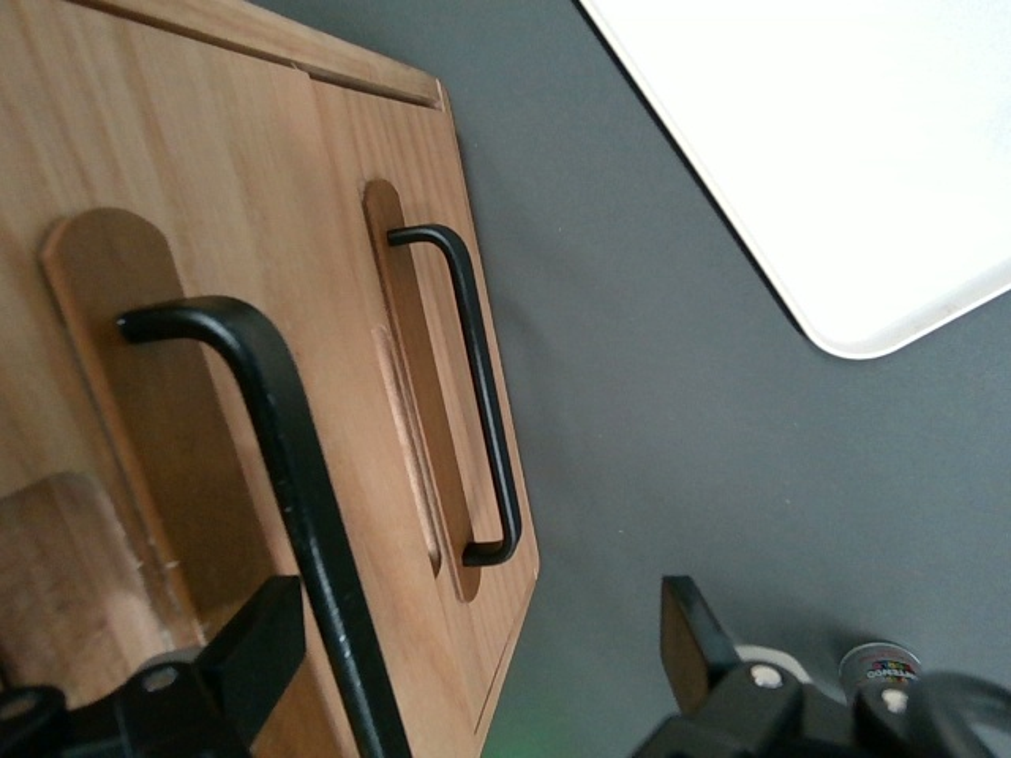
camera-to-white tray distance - 32.3 cm
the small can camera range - 40.5 cm
